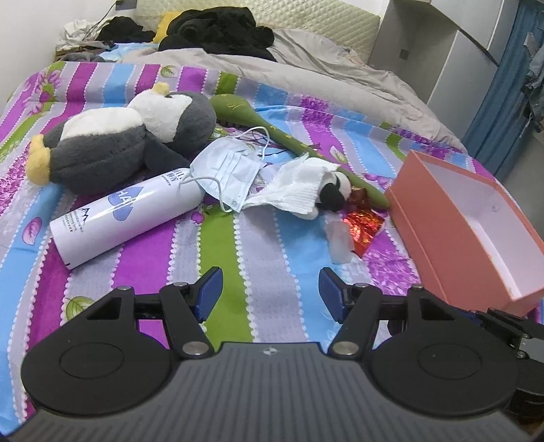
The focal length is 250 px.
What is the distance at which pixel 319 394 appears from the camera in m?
0.043

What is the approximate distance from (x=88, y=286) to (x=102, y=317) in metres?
0.197

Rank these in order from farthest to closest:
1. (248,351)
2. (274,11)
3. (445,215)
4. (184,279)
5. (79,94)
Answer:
(274,11), (79,94), (445,215), (184,279), (248,351)

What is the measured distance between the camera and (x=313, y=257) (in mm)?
315

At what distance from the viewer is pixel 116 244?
0.250 m

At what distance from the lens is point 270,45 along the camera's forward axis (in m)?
0.896

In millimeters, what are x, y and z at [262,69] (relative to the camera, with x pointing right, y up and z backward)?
(-25, 395, -623)

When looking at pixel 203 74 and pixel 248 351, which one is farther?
pixel 203 74

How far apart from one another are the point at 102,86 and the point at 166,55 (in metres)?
0.195

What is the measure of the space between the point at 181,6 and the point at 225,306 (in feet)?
6.134

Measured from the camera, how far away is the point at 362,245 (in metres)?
0.360

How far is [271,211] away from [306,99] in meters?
0.391

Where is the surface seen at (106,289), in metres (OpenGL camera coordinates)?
(-0.171, -0.079, -0.215)

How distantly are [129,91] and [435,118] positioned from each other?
124.2 centimetres

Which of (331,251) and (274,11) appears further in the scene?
(274,11)

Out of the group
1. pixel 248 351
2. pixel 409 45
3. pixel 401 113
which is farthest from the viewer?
pixel 409 45

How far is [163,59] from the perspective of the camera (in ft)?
1.773

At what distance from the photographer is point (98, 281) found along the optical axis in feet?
0.721

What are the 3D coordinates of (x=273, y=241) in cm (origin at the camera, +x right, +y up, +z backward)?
(0.3, -3.6, -32.3)

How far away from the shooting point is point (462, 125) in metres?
1.795

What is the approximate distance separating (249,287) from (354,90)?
65.9cm

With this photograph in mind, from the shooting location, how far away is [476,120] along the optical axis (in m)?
1.725

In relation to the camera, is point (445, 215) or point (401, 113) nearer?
point (445, 215)
